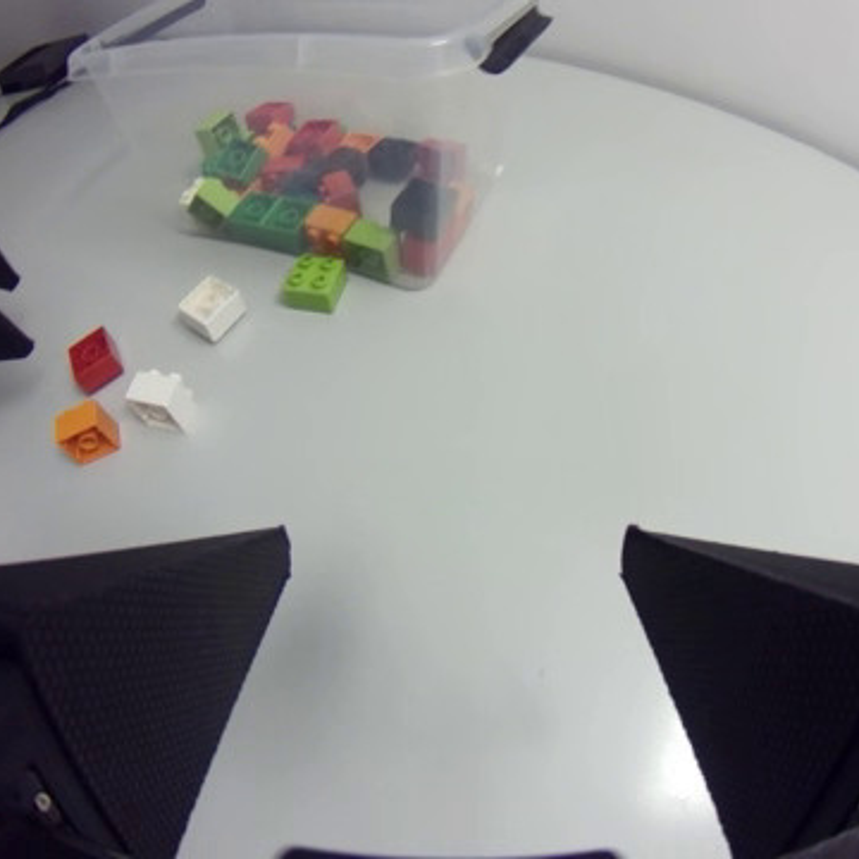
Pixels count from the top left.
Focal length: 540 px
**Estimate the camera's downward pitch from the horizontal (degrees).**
Approximately 61 deg.

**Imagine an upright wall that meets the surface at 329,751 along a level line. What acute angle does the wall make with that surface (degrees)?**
Approximately 90 deg.

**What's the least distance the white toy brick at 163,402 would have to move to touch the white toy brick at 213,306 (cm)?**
Approximately 4.0 centimeters.

